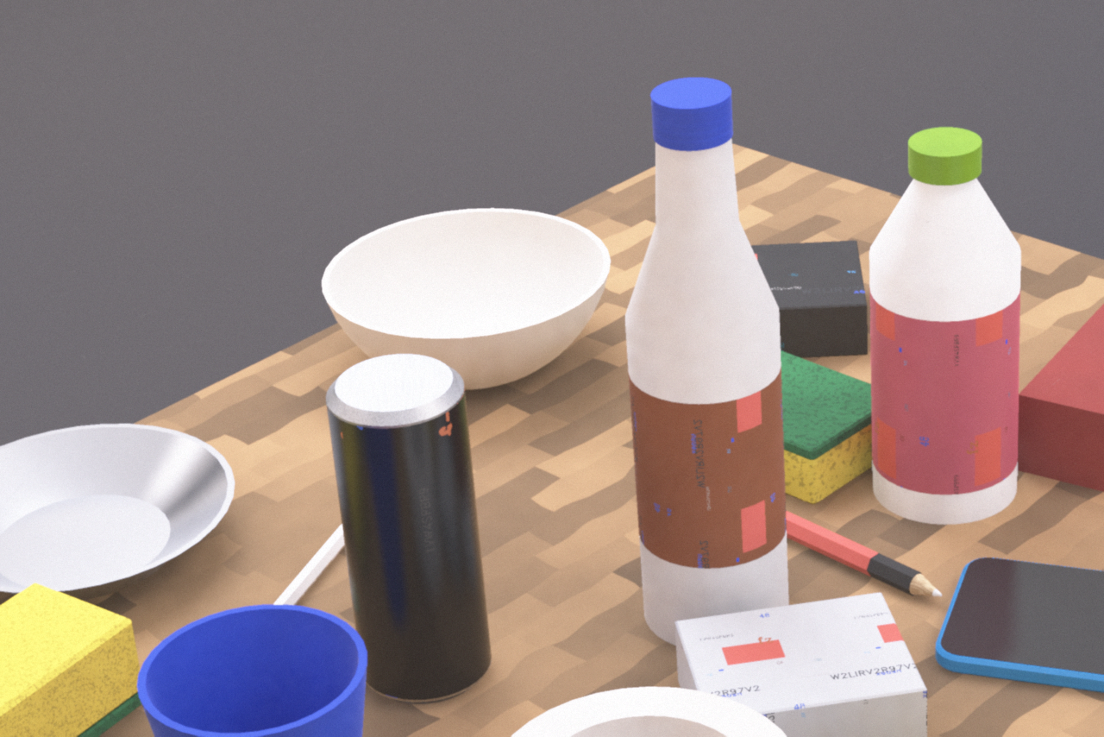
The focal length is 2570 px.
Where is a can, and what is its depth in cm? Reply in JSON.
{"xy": [410, 525], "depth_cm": 98.0}
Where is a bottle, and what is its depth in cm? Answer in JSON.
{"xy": [944, 341], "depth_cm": 107.0}
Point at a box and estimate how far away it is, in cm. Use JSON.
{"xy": [810, 667], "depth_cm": 97.7}
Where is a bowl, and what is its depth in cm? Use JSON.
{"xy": [470, 290], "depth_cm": 131.3}
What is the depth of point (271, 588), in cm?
110.6
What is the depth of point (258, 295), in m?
2.75
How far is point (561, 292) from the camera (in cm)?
129.2
